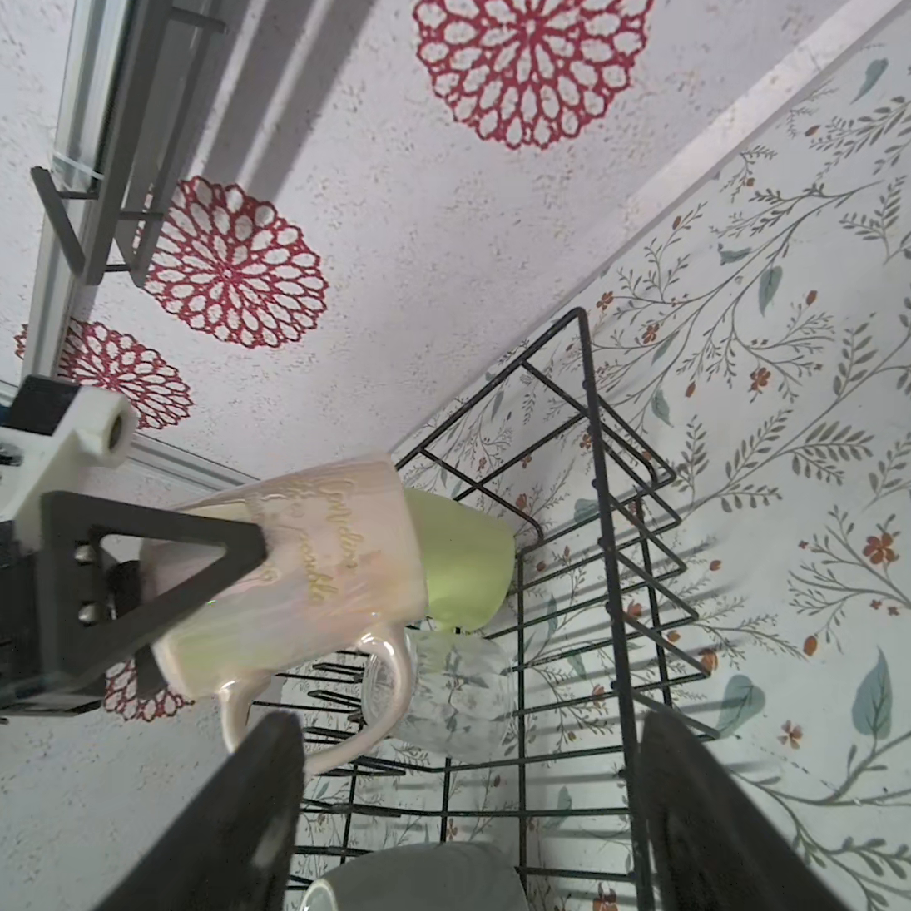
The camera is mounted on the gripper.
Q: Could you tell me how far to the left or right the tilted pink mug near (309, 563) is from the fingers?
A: Left by 7.2 centimetres
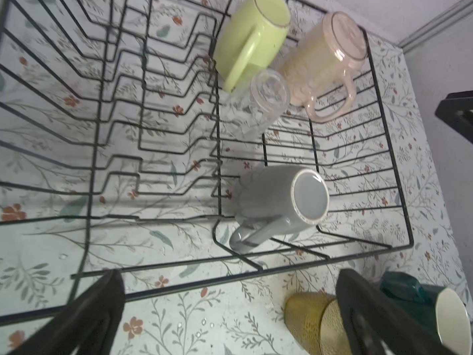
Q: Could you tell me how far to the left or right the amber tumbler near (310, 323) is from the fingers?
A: Right by 8.6 centimetres
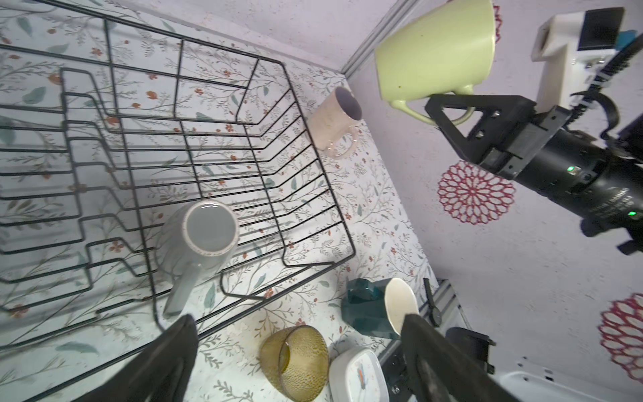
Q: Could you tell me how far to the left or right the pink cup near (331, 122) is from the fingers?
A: Right by 5.5 centimetres
